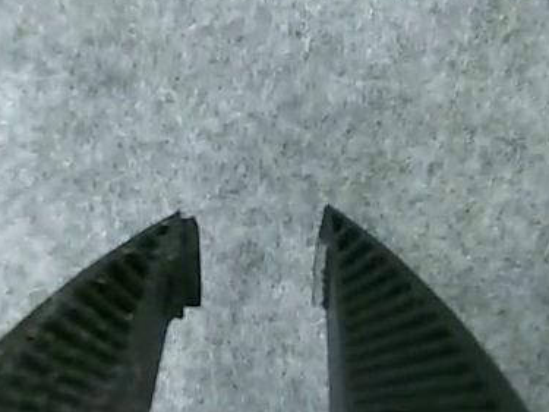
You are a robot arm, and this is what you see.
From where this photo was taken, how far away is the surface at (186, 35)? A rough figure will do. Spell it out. Thirteen centimetres
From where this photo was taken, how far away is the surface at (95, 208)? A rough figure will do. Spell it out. Thirteen centimetres
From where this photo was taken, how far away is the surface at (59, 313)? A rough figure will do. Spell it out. Ten centimetres
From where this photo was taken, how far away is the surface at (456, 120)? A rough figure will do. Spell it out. Fourteen centimetres
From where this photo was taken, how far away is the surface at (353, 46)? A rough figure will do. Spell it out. Thirteen centimetres
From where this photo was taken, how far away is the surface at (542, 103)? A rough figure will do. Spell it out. Fourteen centimetres
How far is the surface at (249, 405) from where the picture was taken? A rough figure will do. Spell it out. Fifteen centimetres
